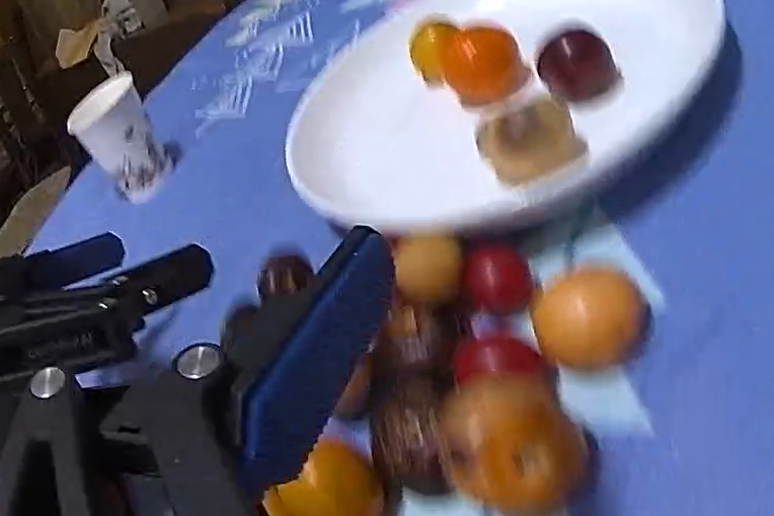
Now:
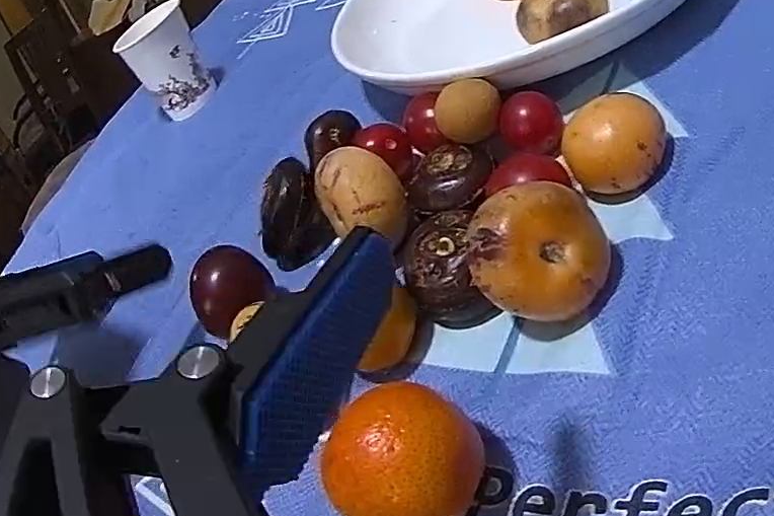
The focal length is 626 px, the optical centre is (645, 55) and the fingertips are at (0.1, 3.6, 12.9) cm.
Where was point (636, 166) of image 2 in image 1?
[613, 349]
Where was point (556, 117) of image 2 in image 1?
[525, 279]
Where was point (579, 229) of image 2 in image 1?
[553, 437]
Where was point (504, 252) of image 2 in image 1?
[474, 461]
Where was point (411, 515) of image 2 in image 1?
out of view
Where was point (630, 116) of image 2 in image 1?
[605, 292]
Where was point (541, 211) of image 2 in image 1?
[513, 423]
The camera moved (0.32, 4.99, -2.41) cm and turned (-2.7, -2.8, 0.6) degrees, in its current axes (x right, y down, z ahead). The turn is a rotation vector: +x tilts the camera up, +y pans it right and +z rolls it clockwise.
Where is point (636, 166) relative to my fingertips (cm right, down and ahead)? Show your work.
In image 1: (613, 349)
Lens distortion: too large to triangulate
Depth by eye ≈ 21.9 cm
Right of the camera = (x − centre x) × depth ÷ focal length = (636 − 645) × 21.9 ÷ 626 = -0.3 cm
Down from the camera = (y − centre y) × depth ÷ focal length = (166 − 55) × 21.9 ÷ 626 = 3.9 cm
Offset = (right, down, depth) − fingertips = (-0.3, 3.9, 21.9) − (0.1, 3.6, 12.9) = (-0.4, 0.3, 9.0) cm
Between the fingers? no
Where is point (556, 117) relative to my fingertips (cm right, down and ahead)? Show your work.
In image 1: (525, 279)
Lens distortion: too large to triangulate
Depth by eye ≈ 25.4 cm
Right of the camera = (x − centre x) × depth ÷ focal length = (556 − 645) × 25.4 ÷ 626 = -3.6 cm
Down from the camera = (y − centre y) × depth ÷ focal length = (117 − 55) × 25.4 ÷ 626 = 2.5 cm
Offset = (right, down, depth) − fingertips = (-3.6, 2.5, 25.4) − (0.1, 3.6, 12.9) = (-3.7, -1.1, 12.5) cm
Between the fingers? no
